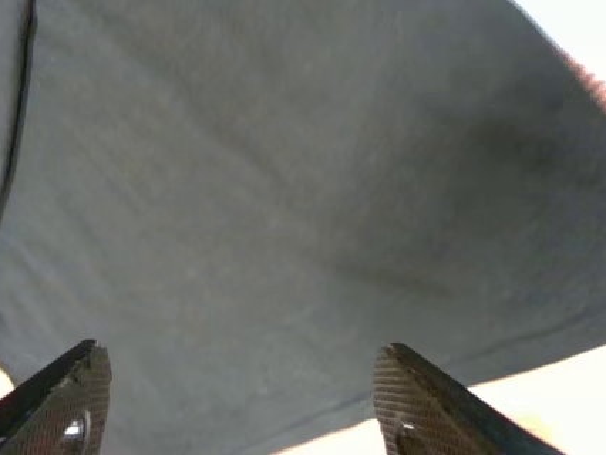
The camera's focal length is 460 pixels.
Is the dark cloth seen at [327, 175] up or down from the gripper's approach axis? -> It's down in the gripper's frame.
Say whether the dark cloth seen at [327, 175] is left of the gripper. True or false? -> false
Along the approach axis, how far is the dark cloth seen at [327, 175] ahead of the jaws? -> Close to 163 mm.
